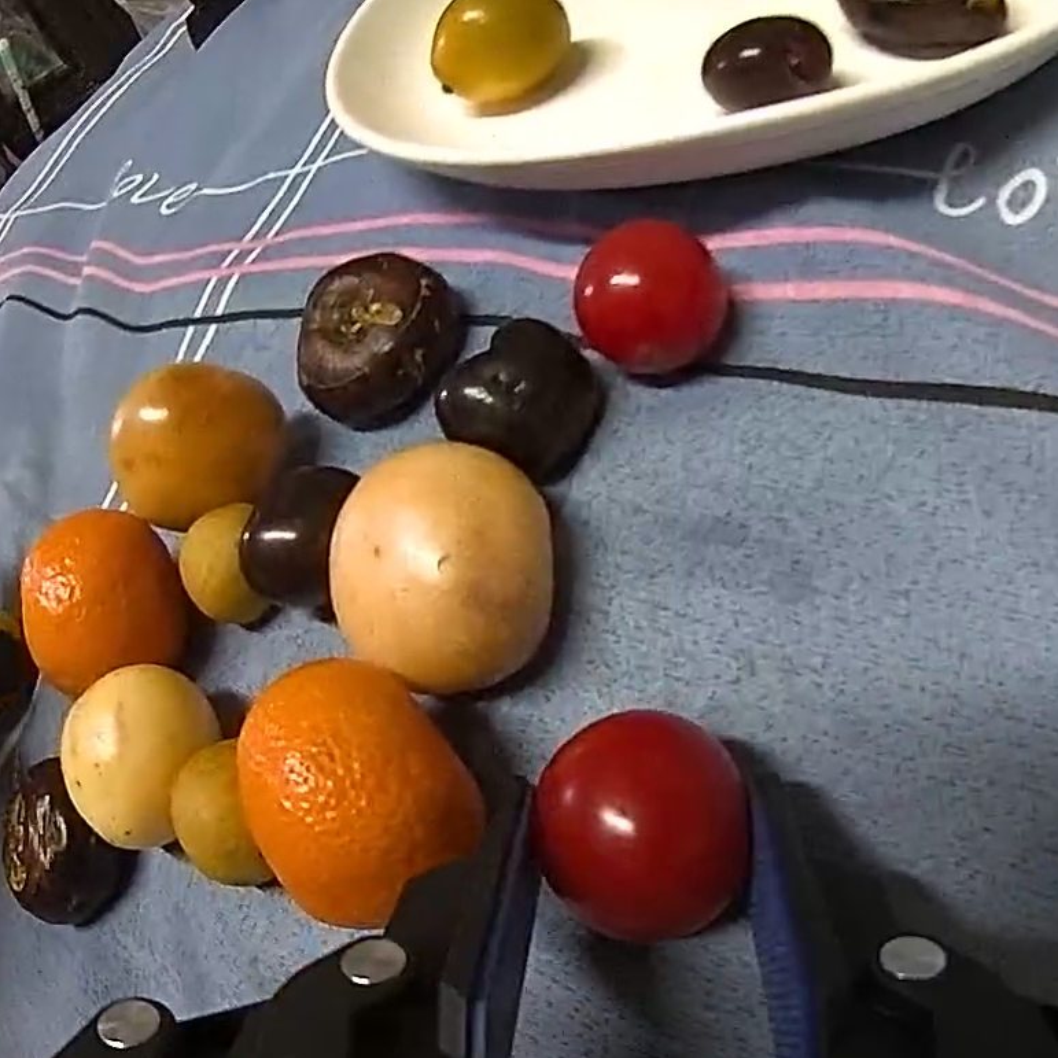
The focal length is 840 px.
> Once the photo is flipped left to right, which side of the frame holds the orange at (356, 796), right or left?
right
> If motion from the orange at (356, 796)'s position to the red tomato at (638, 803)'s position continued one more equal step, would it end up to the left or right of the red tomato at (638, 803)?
right
